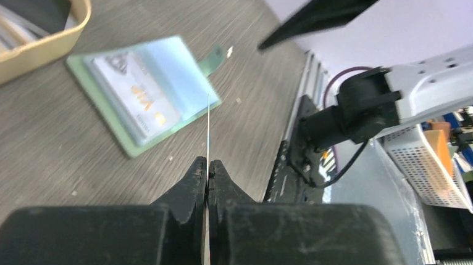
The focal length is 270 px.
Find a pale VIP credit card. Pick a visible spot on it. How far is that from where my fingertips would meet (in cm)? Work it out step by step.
Where the fingertips would meet: pixel (206, 164), depth ≈ 14.9 cm
Pale VIP credit card: pixel (135, 89), depth ≈ 25.7 cm
Ahead = object depth − fingertip depth = 25.7 − 14.9 = 10.8 cm
Right of the fingertips ≈ -7.0 cm
Down from the fingertips ≈ -6.0 cm
Total distance = √(ahead² + right² + down²) = √(10.8² + (-7.0)² + (-6.0)²) = 14.2 cm
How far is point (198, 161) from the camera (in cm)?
13.7
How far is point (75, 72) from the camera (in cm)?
23.1
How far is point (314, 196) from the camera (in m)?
0.408
